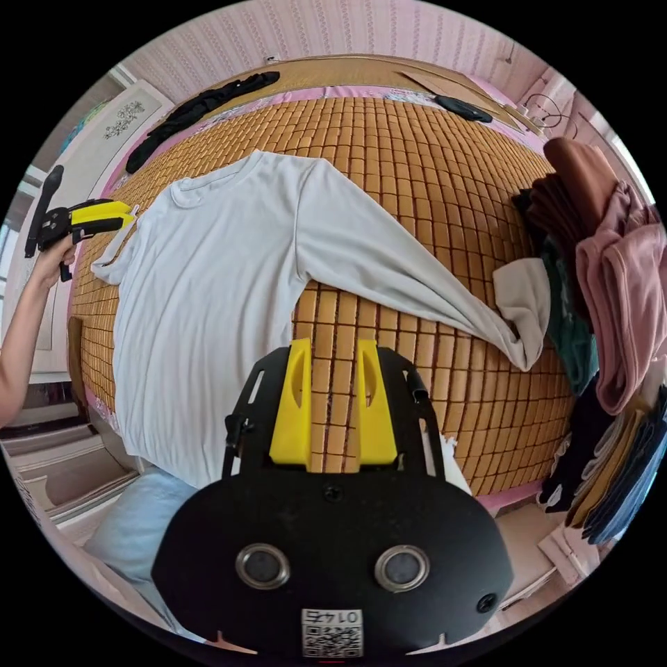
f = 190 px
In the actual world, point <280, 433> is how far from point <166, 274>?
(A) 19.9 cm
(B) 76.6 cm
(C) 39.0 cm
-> C
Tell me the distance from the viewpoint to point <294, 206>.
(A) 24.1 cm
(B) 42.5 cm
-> A
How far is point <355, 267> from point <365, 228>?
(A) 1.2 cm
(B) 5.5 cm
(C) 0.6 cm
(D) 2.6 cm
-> B
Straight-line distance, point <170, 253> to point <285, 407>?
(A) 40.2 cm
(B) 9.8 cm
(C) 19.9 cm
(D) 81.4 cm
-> A
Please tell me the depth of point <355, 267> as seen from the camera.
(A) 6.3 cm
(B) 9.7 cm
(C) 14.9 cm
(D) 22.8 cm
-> D
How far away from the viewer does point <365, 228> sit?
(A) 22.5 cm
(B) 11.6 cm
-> A
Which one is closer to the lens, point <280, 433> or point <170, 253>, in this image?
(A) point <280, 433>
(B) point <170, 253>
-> A
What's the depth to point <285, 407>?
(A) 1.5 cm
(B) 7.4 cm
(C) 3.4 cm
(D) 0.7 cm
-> B
